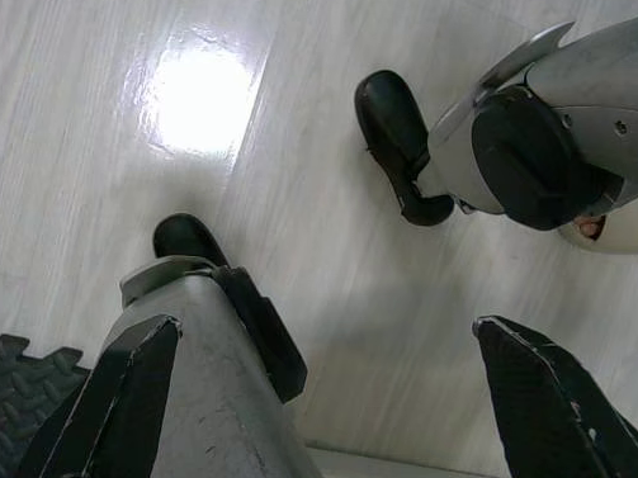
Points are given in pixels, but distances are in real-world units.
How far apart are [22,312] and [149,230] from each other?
0.172 metres

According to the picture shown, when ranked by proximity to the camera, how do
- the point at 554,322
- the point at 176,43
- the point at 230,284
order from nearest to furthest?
the point at 230,284
the point at 176,43
the point at 554,322

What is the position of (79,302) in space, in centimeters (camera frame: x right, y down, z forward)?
(-27.8, 7.3, 58.1)

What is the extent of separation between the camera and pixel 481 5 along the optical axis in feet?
1.999

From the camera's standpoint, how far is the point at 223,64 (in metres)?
0.572

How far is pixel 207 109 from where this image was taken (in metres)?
0.576

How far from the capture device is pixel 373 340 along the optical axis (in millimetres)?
652

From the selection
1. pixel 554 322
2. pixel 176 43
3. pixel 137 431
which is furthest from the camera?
pixel 554 322

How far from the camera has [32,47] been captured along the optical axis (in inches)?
20.99

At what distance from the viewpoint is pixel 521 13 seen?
2.028 ft

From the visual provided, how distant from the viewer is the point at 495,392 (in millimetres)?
107

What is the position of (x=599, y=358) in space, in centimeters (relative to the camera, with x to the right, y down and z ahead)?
(37.9, 16.2, 71.6)

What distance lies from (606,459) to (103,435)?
0.070 meters

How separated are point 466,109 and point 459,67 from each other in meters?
0.335

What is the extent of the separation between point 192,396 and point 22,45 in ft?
1.760

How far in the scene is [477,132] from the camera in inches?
11.74

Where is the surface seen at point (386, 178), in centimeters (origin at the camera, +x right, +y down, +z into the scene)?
(8.0, -7.3, 62.8)

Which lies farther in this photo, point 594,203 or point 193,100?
point 193,100

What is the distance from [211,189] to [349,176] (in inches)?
6.46

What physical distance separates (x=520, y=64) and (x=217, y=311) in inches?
8.40

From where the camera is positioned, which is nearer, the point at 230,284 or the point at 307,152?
the point at 230,284

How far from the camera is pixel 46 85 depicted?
0.541 meters

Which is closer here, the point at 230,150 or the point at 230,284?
the point at 230,284
